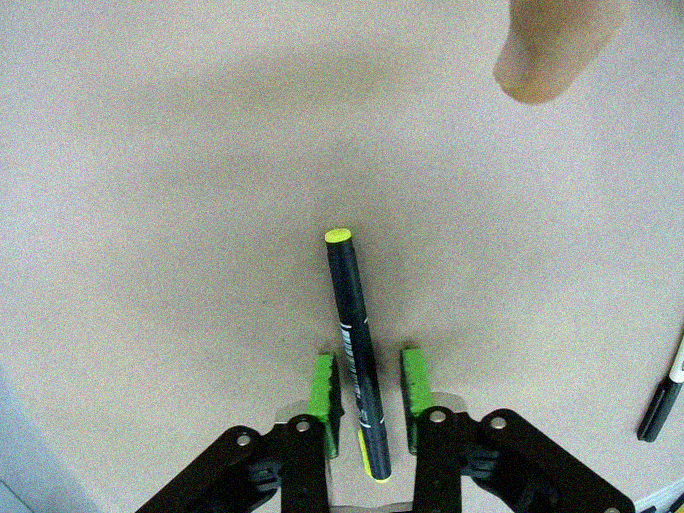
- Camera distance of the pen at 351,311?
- 5.5 inches
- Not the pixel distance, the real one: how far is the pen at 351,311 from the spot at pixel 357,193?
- 1.7 inches
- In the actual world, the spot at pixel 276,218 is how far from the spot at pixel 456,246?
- 2.6 inches
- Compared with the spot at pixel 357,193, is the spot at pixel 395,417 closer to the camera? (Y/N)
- N
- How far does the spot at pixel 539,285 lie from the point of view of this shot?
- 5.7 inches
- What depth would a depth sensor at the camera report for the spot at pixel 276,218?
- 5.3 inches
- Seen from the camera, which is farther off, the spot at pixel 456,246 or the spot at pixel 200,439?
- the spot at pixel 200,439
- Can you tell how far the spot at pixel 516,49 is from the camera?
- 4.2 inches
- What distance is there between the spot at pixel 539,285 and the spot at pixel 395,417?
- 3.5 inches
